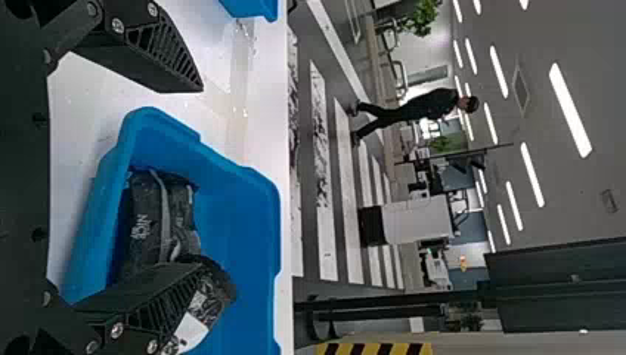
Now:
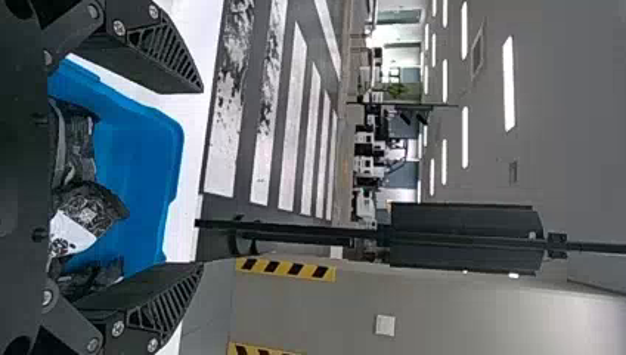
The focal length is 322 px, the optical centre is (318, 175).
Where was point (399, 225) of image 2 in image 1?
[501, 279]
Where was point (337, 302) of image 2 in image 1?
out of view
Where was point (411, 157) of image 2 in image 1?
[473, 207]
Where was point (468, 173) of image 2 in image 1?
[549, 212]
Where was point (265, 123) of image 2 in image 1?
[322, 196]
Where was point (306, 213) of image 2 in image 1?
[378, 284]
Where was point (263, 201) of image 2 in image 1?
[333, 277]
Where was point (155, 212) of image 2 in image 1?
[262, 289]
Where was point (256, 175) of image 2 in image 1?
[322, 250]
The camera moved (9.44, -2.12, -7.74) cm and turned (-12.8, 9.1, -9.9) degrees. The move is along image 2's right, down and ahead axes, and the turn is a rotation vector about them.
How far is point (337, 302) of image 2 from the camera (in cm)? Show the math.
Same point in image 1: out of view, so can't triangulate
Depth ≈ 230.5 cm
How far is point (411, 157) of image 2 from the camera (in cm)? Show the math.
Same point in image 1: (473, 207)
Lens distortion: small
With the camera's turn undone = (473, 207) rotated by (12.8, -9.1, 9.9) degrees = (412, 156)
Shift in x = 412 - 411 = 1 px, too small to triangulate
Depth ≈ 1121.6 cm
